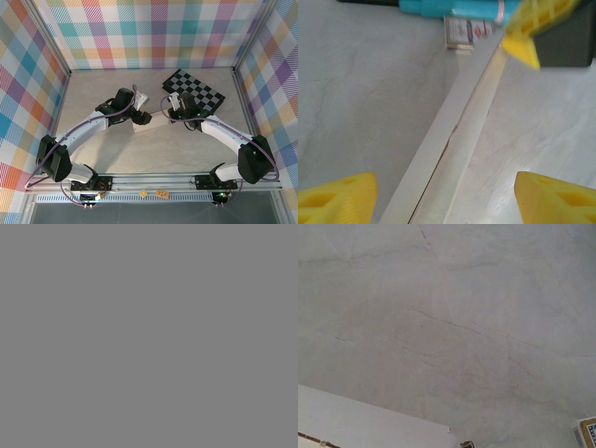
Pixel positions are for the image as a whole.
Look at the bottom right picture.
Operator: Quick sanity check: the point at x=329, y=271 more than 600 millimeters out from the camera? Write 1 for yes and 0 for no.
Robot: 0
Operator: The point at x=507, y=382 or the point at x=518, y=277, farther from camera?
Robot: The point at x=518, y=277 is the farther one.
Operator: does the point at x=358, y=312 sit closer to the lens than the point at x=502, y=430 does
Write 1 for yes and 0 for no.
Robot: 0
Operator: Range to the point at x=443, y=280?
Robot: The point at x=443, y=280 sits about 281 millimeters away.
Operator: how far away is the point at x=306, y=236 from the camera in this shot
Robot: Depth: 309 millimeters.
